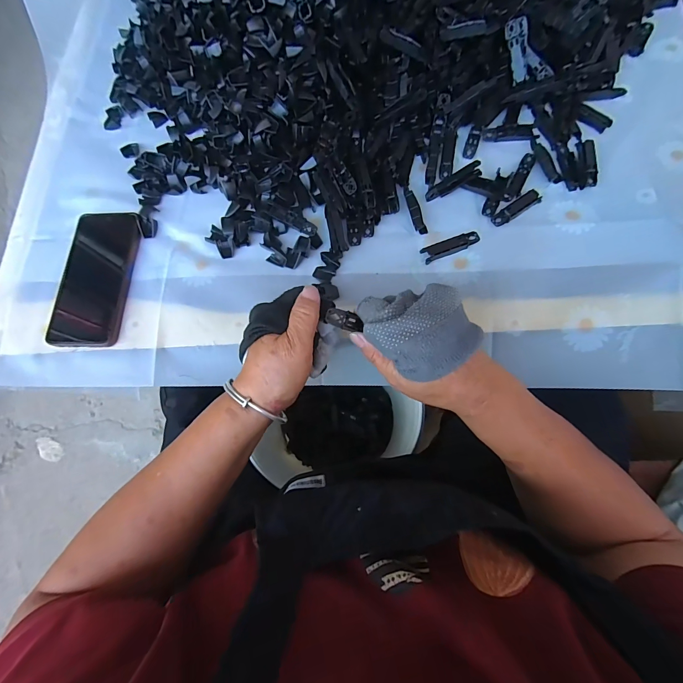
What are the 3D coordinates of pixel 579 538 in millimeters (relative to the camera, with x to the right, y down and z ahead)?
(197, 163, 283)

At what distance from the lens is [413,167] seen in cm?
41.8

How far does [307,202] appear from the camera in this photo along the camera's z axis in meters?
0.409

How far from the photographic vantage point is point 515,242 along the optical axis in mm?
375

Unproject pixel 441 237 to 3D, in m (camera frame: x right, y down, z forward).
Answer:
(0.113, -0.118, 0.386)

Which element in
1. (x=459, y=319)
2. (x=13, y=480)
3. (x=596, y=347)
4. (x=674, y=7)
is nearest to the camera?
(x=459, y=319)

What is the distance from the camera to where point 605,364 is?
349mm

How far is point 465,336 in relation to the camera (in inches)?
10.74

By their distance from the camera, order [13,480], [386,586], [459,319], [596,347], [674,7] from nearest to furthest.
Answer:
1. [386,586]
2. [459,319]
3. [596,347]
4. [674,7]
5. [13,480]

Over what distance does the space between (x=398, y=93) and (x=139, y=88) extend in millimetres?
353

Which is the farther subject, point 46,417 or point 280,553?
point 46,417

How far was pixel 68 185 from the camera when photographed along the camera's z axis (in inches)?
17.29

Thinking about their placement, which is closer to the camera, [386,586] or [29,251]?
[386,586]

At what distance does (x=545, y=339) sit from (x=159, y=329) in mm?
411

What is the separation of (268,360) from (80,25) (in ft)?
2.054

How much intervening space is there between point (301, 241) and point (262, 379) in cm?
18.4

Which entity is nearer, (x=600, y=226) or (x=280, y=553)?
(x=280, y=553)

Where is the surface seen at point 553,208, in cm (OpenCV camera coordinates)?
(24.0, -15.1, 38.7)

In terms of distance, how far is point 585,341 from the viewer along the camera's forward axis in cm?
35.0

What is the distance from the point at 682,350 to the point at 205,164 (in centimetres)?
55.6

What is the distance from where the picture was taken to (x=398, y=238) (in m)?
0.392

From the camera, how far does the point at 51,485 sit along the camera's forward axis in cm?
79.7

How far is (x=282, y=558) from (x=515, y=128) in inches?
19.98
